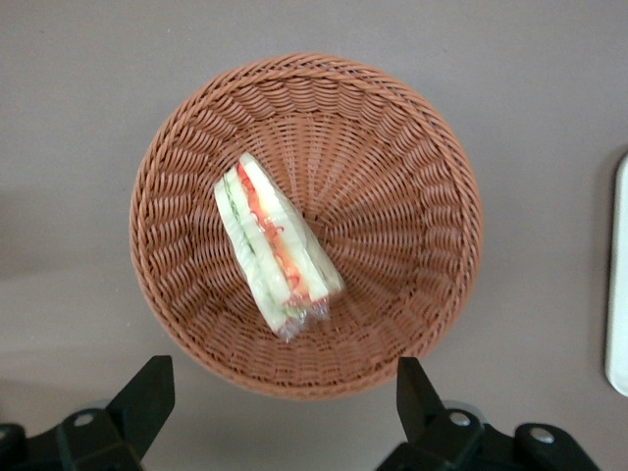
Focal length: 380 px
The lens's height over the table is 14 in.
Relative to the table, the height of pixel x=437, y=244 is 1 in.
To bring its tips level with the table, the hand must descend 8 in.
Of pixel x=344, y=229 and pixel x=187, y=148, pixel x=187, y=148 is higher.
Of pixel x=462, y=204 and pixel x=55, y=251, pixel x=55, y=251 is lower.
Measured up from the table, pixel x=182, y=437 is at 0 in.
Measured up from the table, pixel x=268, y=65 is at 2 in.
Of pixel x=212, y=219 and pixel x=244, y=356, pixel x=212, y=219 is lower.
